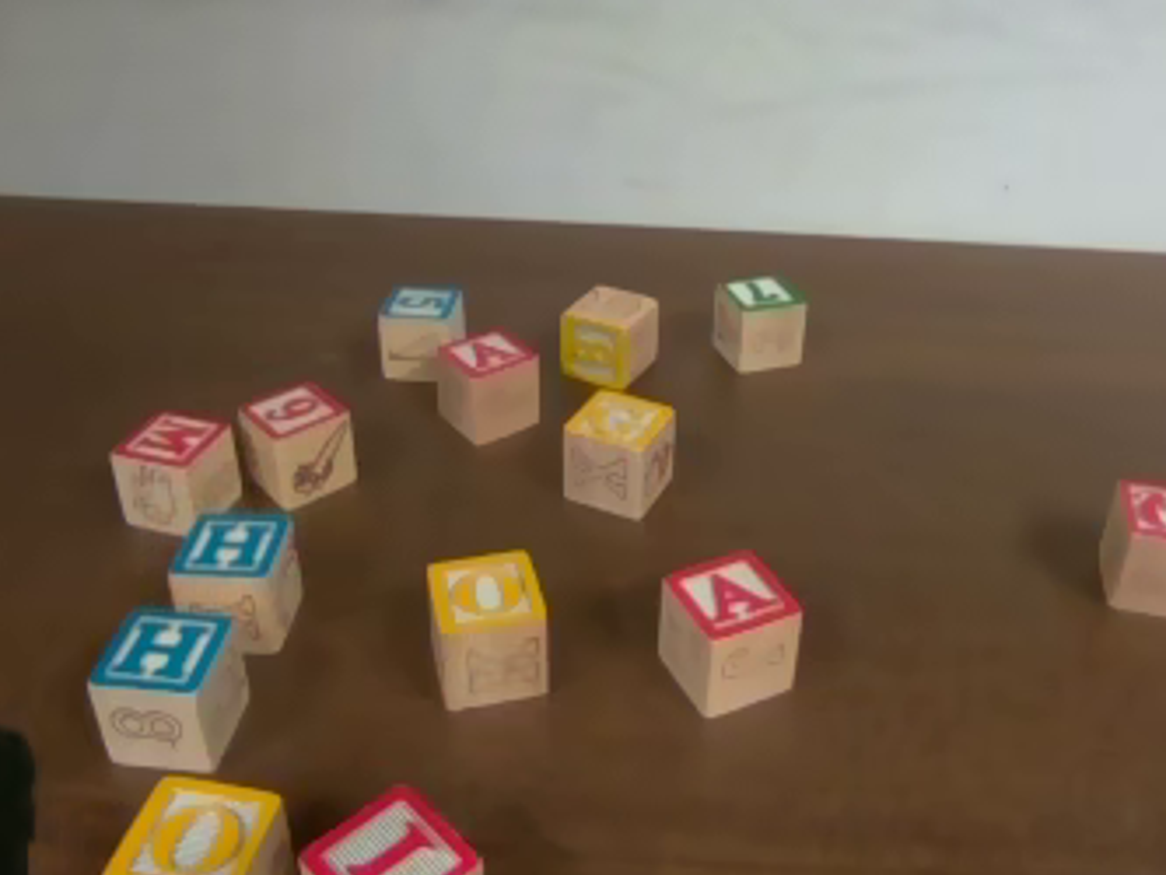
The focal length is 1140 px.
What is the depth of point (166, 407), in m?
0.468
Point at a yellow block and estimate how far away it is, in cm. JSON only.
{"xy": [187, 852], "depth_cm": 24.8}
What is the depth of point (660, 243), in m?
0.615
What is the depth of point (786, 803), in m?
0.297
